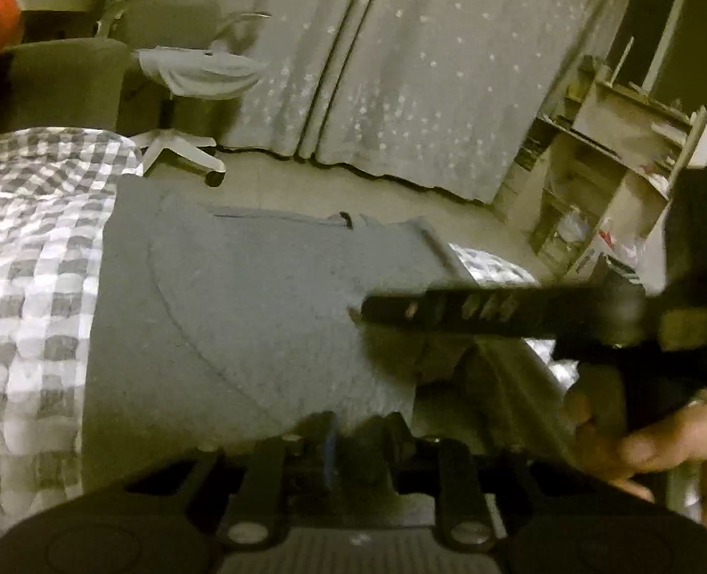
The grey garment at (241, 310) appears at a camera distance of 7.4 inches.
Of pixel (56, 316) and pixel (516, 251), the one farther from the camera is pixel (516, 251).
In this image, the depth of pixel (676, 301) is roughly 3.5 inches.
From the lens, pixel (121, 445) is about 4.4 inches away.
